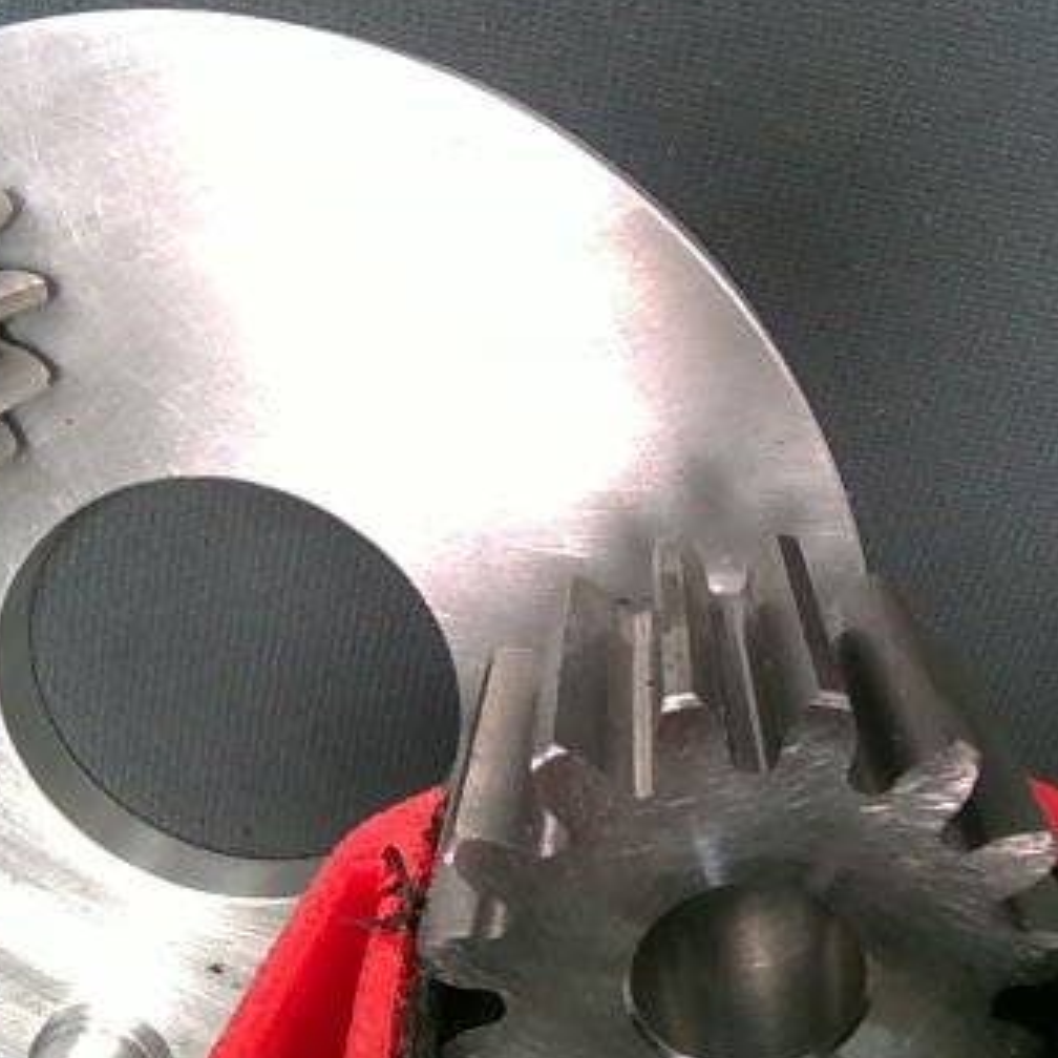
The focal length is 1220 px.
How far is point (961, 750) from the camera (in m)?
0.071
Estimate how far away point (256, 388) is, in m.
0.116
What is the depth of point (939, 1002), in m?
0.077
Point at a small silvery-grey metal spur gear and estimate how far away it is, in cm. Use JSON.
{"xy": [744, 889], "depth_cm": 7.9}
